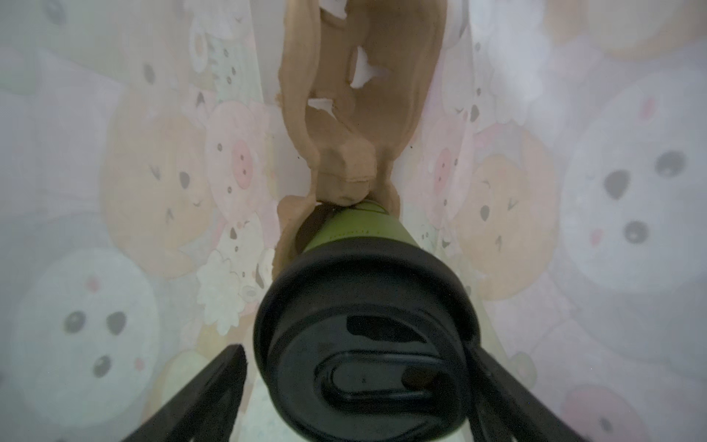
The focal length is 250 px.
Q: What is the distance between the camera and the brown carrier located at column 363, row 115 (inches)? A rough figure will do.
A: 6 inches
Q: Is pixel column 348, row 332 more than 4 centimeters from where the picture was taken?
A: yes
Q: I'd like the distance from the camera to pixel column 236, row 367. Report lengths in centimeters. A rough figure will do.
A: 9 centimeters
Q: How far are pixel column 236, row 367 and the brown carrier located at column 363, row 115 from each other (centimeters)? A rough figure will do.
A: 15 centimeters
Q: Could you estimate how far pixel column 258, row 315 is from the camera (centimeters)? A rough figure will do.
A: 8 centimeters
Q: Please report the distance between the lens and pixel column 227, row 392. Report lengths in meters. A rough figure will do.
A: 0.08 meters
